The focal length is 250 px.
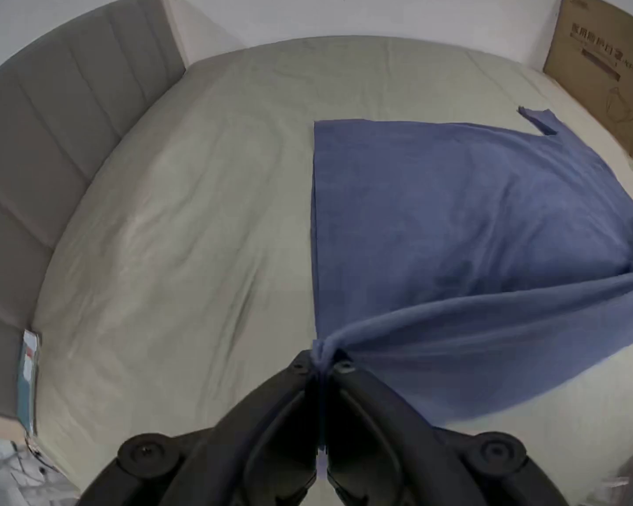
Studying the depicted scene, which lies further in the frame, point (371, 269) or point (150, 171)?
point (150, 171)

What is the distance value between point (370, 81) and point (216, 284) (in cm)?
45.7

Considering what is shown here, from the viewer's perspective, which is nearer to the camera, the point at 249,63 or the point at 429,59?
the point at 429,59

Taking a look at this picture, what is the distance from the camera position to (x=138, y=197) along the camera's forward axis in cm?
31.1

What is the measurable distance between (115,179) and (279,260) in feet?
1.276

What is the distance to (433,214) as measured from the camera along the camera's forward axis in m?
0.241

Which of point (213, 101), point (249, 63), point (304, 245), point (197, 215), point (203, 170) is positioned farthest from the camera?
point (249, 63)

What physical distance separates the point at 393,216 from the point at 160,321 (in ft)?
0.847

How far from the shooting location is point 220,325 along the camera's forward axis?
0.677 ft

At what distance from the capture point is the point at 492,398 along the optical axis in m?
0.147

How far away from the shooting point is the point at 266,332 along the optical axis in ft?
0.655

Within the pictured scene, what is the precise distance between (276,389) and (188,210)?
0.268m

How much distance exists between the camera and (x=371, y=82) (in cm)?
40.8

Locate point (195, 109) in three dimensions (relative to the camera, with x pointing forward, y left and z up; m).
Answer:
(0.433, 0.257, 0.302)

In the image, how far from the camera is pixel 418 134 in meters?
0.312

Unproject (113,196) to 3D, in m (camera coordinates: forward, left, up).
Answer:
(0.328, 0.346, 0.095)

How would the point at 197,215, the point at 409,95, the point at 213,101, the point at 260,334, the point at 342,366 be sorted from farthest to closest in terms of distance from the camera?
the point at 213,101
the point at 409,95
the point at 197,215
the point at 260,334
the point at 342,366

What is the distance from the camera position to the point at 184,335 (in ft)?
0.669

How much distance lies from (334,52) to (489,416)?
2.590ft

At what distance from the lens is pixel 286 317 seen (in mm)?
205

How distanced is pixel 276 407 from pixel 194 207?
27.4cm

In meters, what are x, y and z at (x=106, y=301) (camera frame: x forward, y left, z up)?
(0.230, 0.254, -0.059)

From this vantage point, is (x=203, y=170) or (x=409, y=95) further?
(x=409, y=95)
